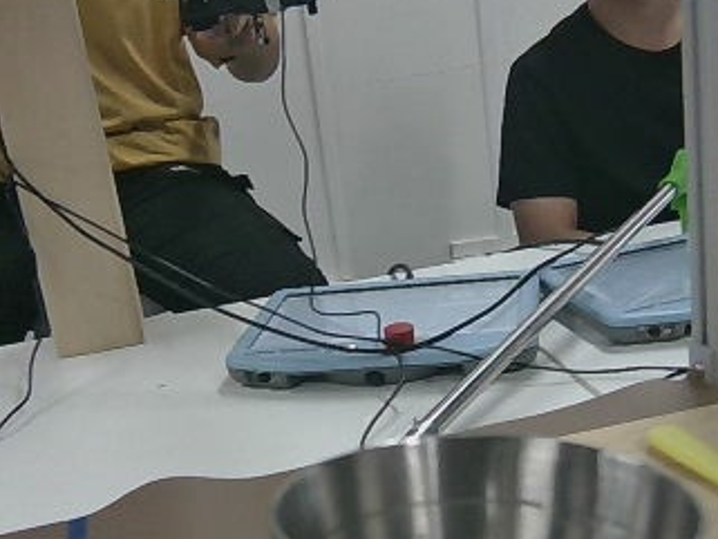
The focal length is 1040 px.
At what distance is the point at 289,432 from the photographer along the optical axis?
0.871 metres

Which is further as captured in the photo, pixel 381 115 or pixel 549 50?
pixel 381 115

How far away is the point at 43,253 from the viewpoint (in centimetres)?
111.0

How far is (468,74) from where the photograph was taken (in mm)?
2533

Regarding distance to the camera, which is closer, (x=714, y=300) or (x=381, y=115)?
(x=714, y=300)

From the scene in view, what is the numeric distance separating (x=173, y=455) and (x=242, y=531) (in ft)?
1.183

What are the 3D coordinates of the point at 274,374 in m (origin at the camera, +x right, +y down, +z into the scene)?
(-0.078, 0.098, 0.963)

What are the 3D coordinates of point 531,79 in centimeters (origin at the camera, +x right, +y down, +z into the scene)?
(25.6, -28.2, 154.9)

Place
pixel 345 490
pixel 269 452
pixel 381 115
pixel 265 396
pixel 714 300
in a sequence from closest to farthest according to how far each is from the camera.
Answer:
1. pixel 345 490
2. pixel 714 300
3. pixel 269 452
4. pixel 265 396
5. pixel 381 115

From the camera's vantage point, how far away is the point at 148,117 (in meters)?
1.534

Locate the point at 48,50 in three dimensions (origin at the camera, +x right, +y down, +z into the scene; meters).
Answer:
(-0.313, -0.221, 1.071)

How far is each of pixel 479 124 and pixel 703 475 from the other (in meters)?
2.154

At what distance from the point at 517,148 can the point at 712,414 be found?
3.463 ft

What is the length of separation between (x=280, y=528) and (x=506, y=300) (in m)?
0.824

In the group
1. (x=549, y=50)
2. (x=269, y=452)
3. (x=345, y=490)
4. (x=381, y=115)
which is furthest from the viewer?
(x=381, y=115)

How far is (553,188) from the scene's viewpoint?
152.9 centimetres

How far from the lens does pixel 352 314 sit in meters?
1.037

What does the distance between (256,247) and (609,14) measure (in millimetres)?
638

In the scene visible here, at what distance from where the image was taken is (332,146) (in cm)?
249.5

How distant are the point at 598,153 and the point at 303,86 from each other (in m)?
1.071

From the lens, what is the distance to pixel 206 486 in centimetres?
56.2

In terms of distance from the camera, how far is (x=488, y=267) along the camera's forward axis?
124.0 centimetres

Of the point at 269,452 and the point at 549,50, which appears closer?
the point at 269,452
